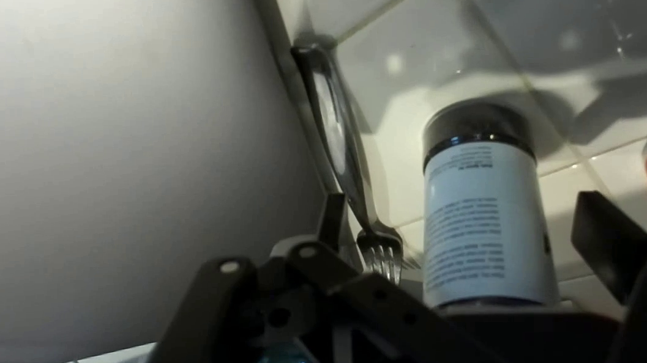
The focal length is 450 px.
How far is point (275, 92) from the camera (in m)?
0.16
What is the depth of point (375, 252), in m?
0.27
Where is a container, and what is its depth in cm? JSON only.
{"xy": [487, 247], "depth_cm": 14.3}
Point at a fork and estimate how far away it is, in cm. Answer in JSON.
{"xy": [381, 244], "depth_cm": 26.2}
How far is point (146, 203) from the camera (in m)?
0.19
